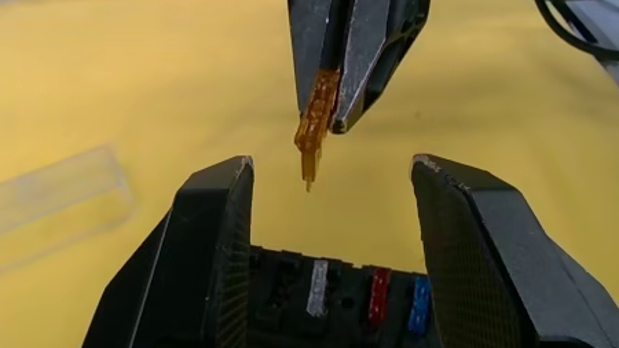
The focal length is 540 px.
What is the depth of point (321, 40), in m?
0.121
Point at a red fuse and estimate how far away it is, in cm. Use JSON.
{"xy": [383, 275], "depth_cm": 17.4}
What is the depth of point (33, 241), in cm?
24.9
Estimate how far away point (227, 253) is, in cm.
7.0
